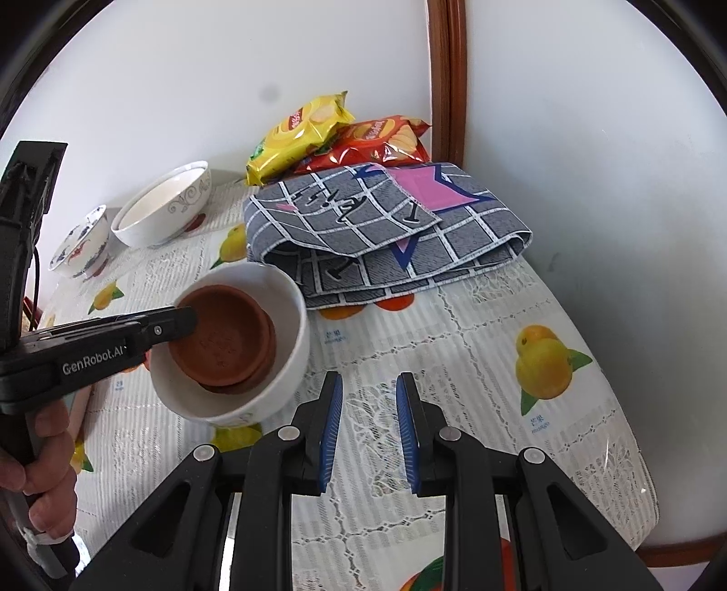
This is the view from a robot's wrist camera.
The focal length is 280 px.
Query: nearer the camera? point (455, 195) or point (420, 417)
Result: Closer: point (420, 417)
Query: Find the distance between point (345, 329) and point (374, 453). Roughly is fine.
Result: approx 101 mm
Query: distance camera point (253, 364)
Roughly is fine.
Result: I'd say 170 mm.
Query: Which one is more in the foreground, point (316, 228) or point (374, 453)?
Result: Point (374, 453) is closer to the camera.
Query: Need depth of point (345, 329) from the camera. Roughly is fine.
Result: Looks like 227 mm.
Query: Determine the distance from point (234, 381) to point (455, 195). Roughly is fine.
Result: About 270 mm.
Query: What is the distance between the camera and point (234, 381)? Roughly is fine.
Result: Depth: 161 mm.
